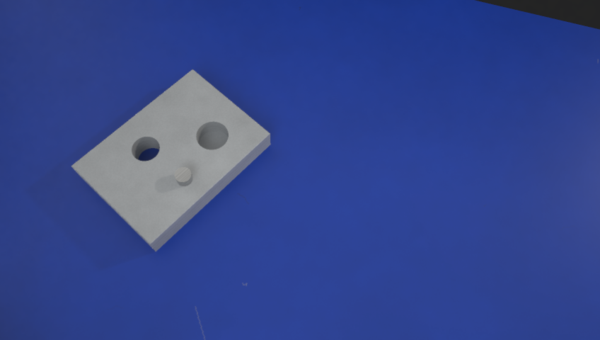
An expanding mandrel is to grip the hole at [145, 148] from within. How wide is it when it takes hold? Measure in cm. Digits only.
1.7
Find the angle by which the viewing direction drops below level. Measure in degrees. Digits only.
65
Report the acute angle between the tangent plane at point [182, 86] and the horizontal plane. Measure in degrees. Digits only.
0
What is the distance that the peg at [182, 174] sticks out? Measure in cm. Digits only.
0.6
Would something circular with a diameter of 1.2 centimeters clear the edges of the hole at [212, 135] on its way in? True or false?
true
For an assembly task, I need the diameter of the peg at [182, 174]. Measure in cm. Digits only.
1.0
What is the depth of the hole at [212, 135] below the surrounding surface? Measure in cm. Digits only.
1.2
